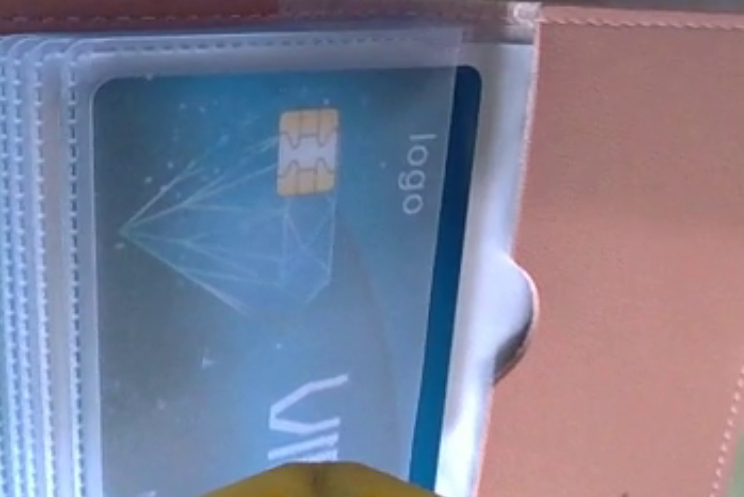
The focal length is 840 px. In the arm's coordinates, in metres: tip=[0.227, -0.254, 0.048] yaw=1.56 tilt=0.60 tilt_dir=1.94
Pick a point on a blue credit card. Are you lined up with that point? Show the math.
Blue credit card: at (267, 259)
Going straight down, the gripper lands at: (235, 376)
Offset right in the image ~ 0.005 m
Offset up in the image ~ 0.016 m
Image right, in the arm's axes = (cos(yaw), sin(yaw)) = (cos(1.56), sin(1.56)) = (0.011, 1.000)
Image up, in the arm's axes = (-sin(yaw), cos(yaw)) = (-1.000, 0.011)
Move = offset right * image right + offset up * image up = 0.005 * (0.011, 1.000) + 0.016 * (-1.000, 0.011) = (-0.016, 0.005) m
New position = tip + move = (0.227, -0.254) + (-0.016, 0.005) = (0.211, -0.249) m
Length of the move = sqrt((-0.016)**2 + 0.005**2) = 0.017 m
Lined up (within 0.02 m)? 0.017 < 0.02, so yes
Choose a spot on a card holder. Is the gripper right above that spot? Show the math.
Card holder: at (672, 259)
Going straight down, the gripper lands at: (235, 376)
Offset right in the image ~ 0.085 m
Offset up in the image ~ 0.002 m
Image right, in the arm's axes = (cos(yaw), sin(yaw)) = (cos(1.56), sin(1.56)) = (0.011, 1.000)
Image up, in the arm's axes = (-sin(yaw), cos(yaw)) = (-1.000, 0.011)
Move = offset right * image right + offset up * image up = 0.085 * (0.011, 1.000) + 0.002 * (-1.000, 0.011) = (-0.001, 0.085) m
New position = tip + move = (0.227, -0.254) + (-0.001, 0.085) = (0.226, -0.169) m
Length of the move = sqrt((-0.001)**2 + 0.085**2) = 0.085 m
Lined up (within 0.02 m)? 0.085 >= 0.02, so no
